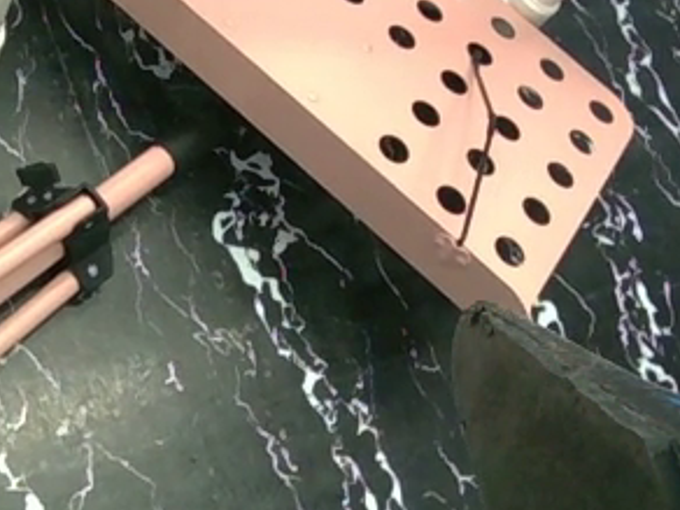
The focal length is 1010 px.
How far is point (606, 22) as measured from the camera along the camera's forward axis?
2.742 feet

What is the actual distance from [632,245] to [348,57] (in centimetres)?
26.3

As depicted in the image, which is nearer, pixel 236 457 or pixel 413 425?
pixel 236 457

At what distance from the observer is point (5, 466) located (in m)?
0.469

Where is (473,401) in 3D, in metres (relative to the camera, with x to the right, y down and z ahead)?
(0.018, 0.020, 0.148)

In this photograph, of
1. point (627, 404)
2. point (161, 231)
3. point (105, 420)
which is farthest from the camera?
point (161, 231)

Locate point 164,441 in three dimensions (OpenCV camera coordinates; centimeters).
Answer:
(-9.1, 9.5, 51.4)

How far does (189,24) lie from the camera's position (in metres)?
0.523

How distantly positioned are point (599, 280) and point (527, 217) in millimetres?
122

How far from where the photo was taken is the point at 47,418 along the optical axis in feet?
1.599

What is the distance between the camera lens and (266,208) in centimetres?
60.2

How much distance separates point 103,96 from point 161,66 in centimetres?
4.7

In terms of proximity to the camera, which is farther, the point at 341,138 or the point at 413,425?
the point at 413,425

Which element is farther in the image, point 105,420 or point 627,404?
point 105,420

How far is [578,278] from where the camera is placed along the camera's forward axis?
70.4 cm

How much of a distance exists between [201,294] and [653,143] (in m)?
0.406

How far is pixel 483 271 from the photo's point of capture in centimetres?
52.3

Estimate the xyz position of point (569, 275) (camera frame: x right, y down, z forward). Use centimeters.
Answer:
(14.7, 1.3, 70.0)

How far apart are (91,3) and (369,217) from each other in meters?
0.222

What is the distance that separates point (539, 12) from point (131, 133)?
0.310m

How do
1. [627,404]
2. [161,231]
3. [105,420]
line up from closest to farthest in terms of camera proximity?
[627,404] → [105,420] → [161,231]

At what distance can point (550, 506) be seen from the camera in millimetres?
122

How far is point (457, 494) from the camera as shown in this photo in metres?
0.589
